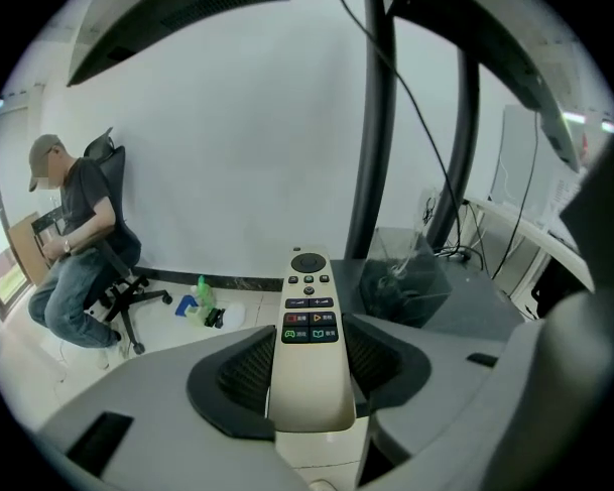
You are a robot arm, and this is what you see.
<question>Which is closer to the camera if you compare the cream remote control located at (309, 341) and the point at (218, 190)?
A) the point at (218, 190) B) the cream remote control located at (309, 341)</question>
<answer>B</answer>
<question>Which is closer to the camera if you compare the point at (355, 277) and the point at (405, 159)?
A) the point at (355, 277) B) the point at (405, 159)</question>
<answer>A</answer>
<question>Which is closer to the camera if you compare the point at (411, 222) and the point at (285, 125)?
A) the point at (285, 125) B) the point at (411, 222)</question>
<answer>A</answer>
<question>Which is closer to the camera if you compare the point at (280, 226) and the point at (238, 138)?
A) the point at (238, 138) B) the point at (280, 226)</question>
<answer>A</answer>
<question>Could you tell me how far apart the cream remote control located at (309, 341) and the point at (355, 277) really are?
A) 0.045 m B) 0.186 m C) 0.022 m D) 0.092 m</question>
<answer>B</answer>
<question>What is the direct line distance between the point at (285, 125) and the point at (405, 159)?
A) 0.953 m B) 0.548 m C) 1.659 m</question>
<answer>B</answer>
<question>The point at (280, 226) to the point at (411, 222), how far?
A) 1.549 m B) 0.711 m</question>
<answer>B</answer>
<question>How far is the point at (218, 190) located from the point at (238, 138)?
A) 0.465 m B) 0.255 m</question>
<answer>B</answer>
